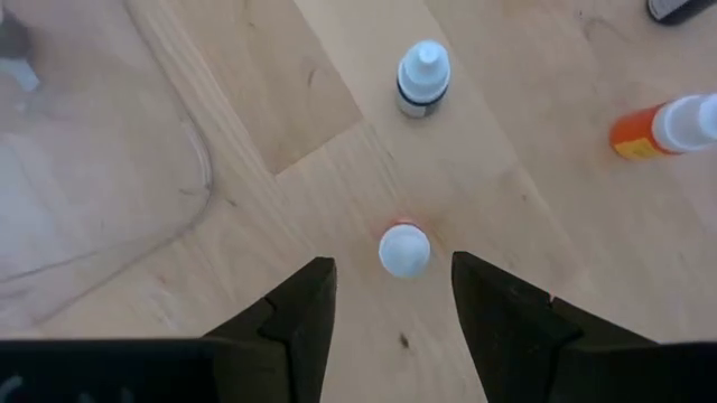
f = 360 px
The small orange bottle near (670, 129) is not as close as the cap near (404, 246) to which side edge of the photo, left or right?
left
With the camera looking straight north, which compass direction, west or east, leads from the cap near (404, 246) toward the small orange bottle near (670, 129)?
east
